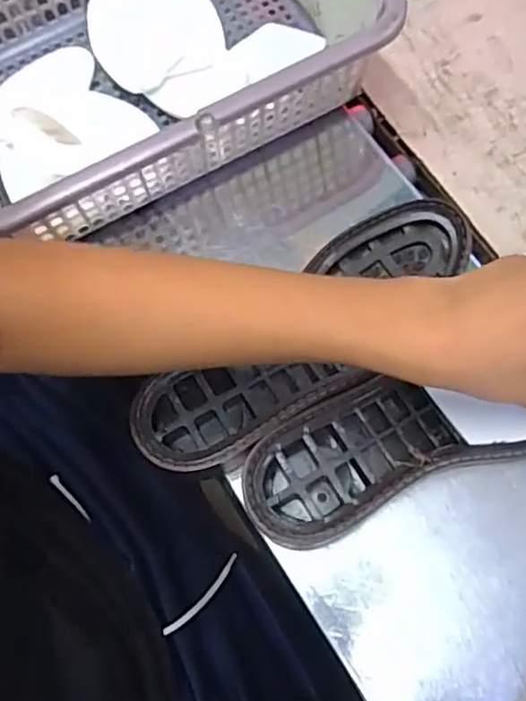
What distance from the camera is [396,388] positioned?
399mm

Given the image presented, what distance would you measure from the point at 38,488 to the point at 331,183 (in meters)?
0.343

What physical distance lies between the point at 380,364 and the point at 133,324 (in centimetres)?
12.1

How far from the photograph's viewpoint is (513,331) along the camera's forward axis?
309 mm

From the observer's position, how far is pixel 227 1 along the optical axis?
0.552 m

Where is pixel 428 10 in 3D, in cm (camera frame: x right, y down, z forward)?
(14.3, -28.7, 56.6)

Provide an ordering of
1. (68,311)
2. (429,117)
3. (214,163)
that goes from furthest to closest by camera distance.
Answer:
(429,117)
(214,163)
(68,311)

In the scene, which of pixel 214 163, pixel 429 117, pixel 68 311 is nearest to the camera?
pixel 68 311

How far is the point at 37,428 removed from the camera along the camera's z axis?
46.9cm

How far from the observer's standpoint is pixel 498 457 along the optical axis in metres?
0.379

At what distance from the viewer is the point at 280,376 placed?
413 millimetres

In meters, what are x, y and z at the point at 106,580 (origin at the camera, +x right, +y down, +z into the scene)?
(-0.100, 0.150, 0.410)

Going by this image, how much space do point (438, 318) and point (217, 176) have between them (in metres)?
0.259

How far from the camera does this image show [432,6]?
0.568 m

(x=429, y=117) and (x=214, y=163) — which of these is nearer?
(x=214, y=163)

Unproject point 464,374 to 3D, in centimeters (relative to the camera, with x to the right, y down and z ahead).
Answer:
(10.0, 1.4, 31.3)

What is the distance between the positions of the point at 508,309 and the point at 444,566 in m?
0.169

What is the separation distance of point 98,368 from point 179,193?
21.7 cm

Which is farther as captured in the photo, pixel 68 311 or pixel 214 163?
pixel 214 163

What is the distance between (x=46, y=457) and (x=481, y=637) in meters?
0.313

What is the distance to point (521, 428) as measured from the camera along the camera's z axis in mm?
385

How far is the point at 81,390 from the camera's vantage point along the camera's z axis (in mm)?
518
